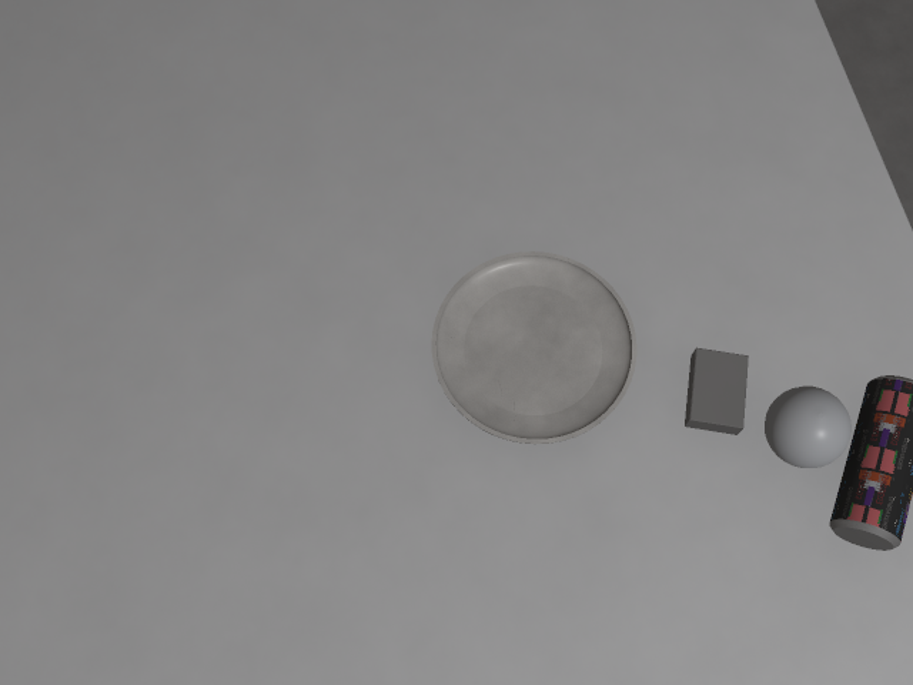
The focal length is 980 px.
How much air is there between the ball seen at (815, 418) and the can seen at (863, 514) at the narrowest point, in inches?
0.2

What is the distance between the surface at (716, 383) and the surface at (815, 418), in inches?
3.5

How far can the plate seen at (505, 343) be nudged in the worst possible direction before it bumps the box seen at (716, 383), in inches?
1.9

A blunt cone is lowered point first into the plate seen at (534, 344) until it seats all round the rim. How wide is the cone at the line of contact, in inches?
6.6

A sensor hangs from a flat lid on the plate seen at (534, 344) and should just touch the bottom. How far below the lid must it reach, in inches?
0.5

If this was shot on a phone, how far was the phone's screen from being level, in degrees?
21

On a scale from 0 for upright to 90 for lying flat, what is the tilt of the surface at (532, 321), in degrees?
90

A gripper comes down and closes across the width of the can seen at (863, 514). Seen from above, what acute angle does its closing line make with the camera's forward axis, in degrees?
68

